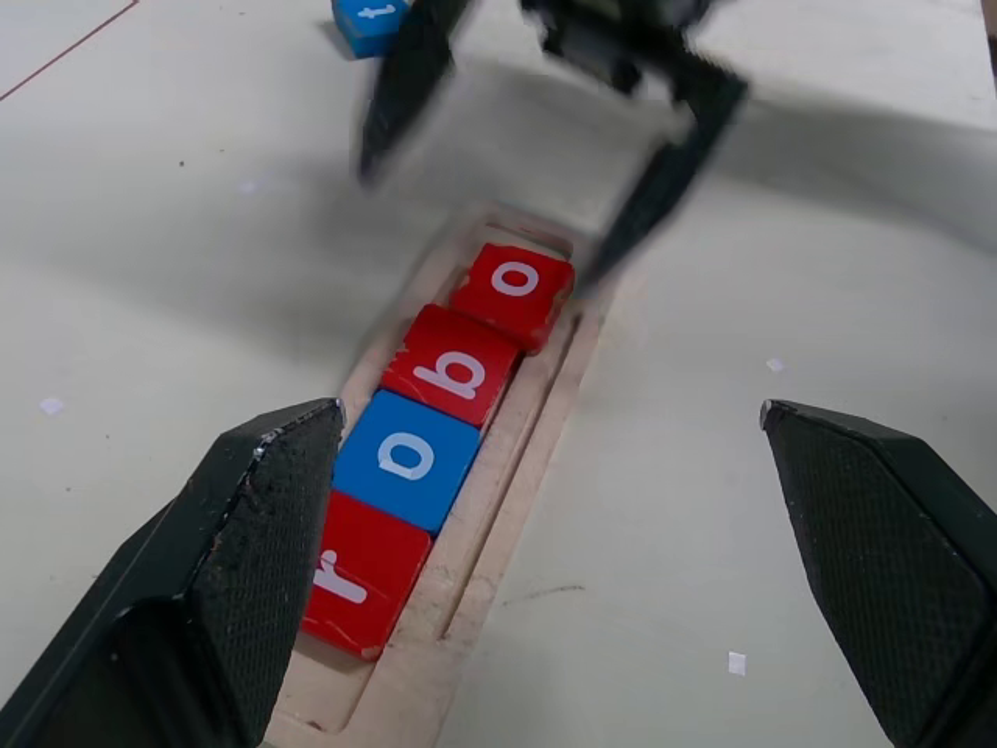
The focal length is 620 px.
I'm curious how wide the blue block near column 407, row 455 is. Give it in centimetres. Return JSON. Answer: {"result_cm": 3.1}
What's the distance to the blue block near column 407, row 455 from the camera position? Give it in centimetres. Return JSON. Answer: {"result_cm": 15.8}
